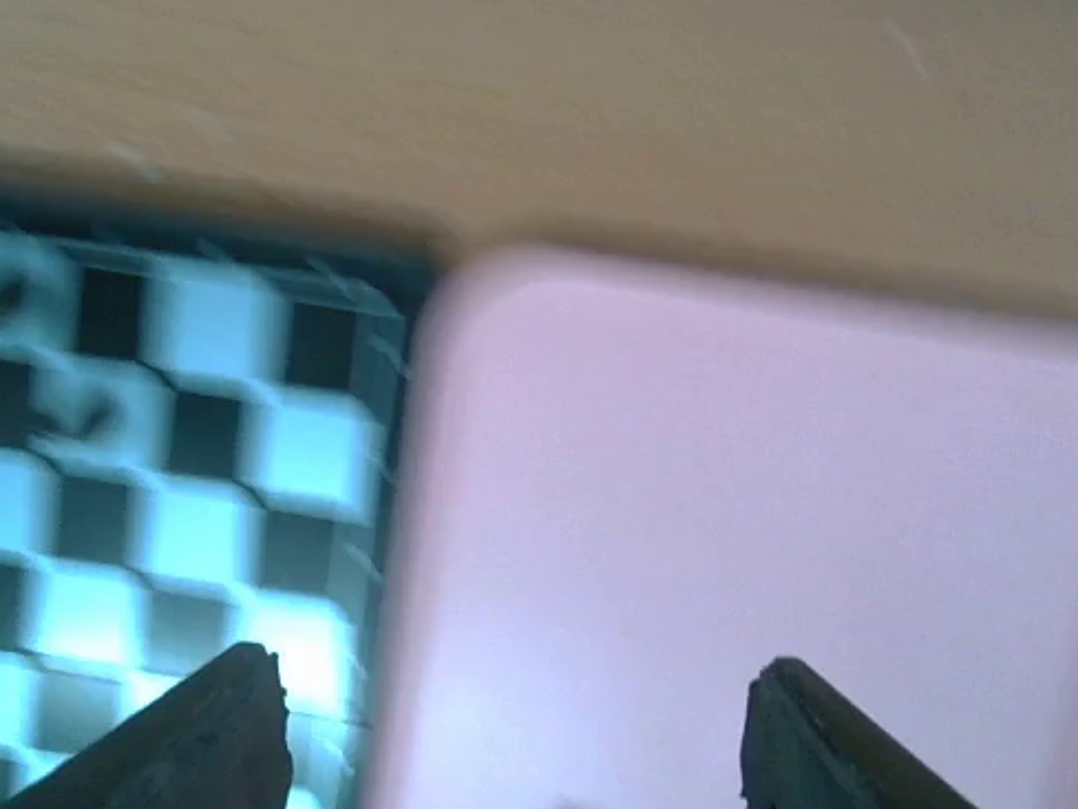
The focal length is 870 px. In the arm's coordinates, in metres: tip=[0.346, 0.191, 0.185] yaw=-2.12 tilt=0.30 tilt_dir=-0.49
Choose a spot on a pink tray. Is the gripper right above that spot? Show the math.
Pink tray: at (683, 478)
Where the gripper would land: (539, 420)
Offset right in the image: about 0.045 m
Offset up in the image: about -0.017 m
Image right, in the arm's axes = (cos(yaw), sin(yaw)) = (cos(-2.12), sin(-2.12)) = (-0.522, -0.853)
Image up, in the arm's axes = (-sin(yaw), cos(yaw)) = (0.853, -0.522)
Move = offset right * image right + offset up * image up = 0.045 * (-0.522, -0.853) + (-0.017) * (0.853, -0.522) = (-0.038, -0.030) m
Target = tip + move = (0.346, 0.191) + (-0.038, -0.030) = (0.308, 0.161) m
Length of the move = sqrt((-0.038)^2 + (-0.030)^2) = 0.048 m
Lined up (within 0.02 m)? 0.048 >= 0.02, so no
